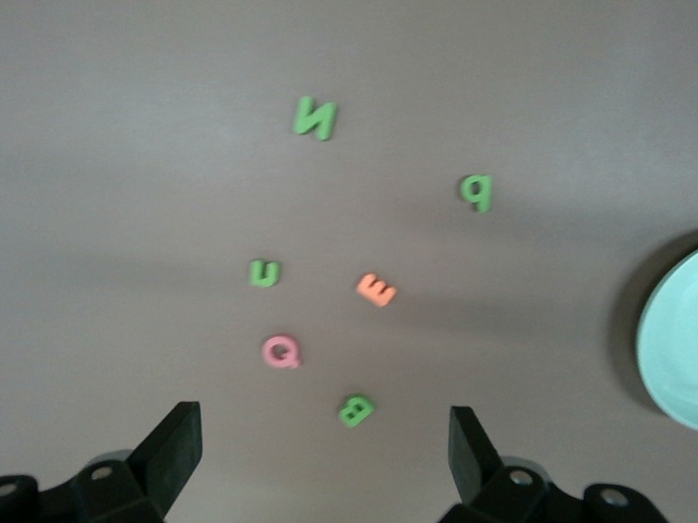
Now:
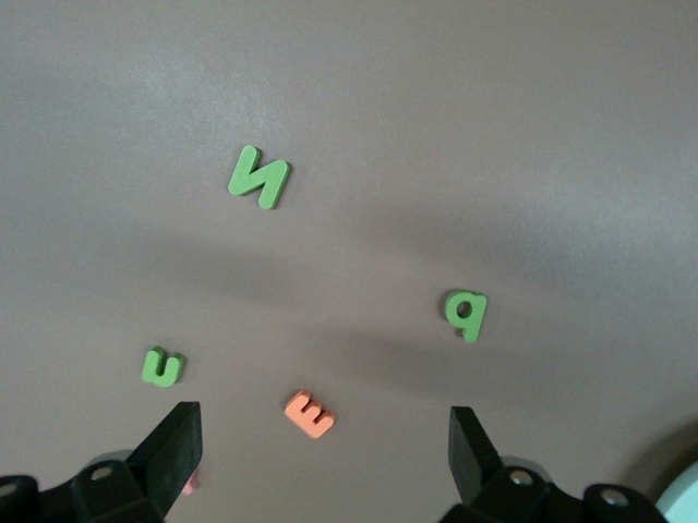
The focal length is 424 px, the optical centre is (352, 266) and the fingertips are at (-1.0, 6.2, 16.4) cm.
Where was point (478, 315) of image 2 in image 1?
[486, 190]
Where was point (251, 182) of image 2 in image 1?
[309, 122]
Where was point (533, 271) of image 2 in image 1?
[521, 150]
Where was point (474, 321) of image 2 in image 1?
[484, 195]
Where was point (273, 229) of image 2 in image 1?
[330, 153]
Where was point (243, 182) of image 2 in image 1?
[303, 123]
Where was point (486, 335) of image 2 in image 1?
[495, 205]
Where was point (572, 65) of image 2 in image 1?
out of view
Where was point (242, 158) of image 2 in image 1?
[301, 106]
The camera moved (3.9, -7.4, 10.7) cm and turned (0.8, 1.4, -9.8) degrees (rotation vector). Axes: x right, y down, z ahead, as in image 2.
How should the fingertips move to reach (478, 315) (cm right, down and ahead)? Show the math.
Match in image 1: (486, 190)
Lens distortion: small
Without the rotation = (486, 190) rotated by (-0.8, -1.4, 9.8) degrees = (485, 219)
Shift in y = 219 - 315 = -96 px
Pixels from centre = 219 - 266 = -47 px
Depth = (focal length · move down - pixels from centre · move ahead) / shift = (424 · (-7.4) - (-47) · 10.7) / (-96) = (-3137.6 - (-502.9)) / (-96) = -2634.7 / (-96) = 27.4 cm
Right of the camera = (x - centre x) · depth / focal length = (478 - 352) · 27.4 / 424 = 8.1 cm
Down from the camera = (y - centre y) · depth / focal length = (315 - 266) · 27.4 / 424 = 3.2 cm
From the fingertips = (right, down, depth) - fingertips = (8.1, 3.2, 27.4) - (-1.0, 6.2, 16.4) = (9.1, -3.0, 11.0) cm
If I closed now, would that point be between the fingertips? no
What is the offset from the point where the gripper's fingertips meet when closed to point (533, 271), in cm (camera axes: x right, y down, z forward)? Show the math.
Match in image 1: (521, 150)
Lens distortion: small
Without the rotation = (521, 150) rotated by (-0.8, -1.4, 9.8) degrees = (525, 187)
Shift in y = 187 - 271 = -84 px
Pixels from centre = 187 - 266 = -79 px
Depth = (focal length · move down - pixels from centre · move ahead) / shift = (424 · (-7.4) - (-79) · 10.7) / (-84) = (-3137.6 - (-845.3)) / (-84) = -2292.3 / (-84) = 27.3 cm
Right of the camera = (x - centre x) · depth / focal length = (533 - 352) · 27.3 / 424 = 11.7 cm
Down from the camera = (y - centre y) · depth / focal length = (271 - 266) · 27.3 / 424 = 0.3 cm
From the fingertips = (right, down, depth) - fingertips = (11.7, 0.3, 27.3) - (-1.0, 6.2, 16.4) = (12.7, -5.9, 10.9) cm
If I closed now, would that point be between the fingertips? no
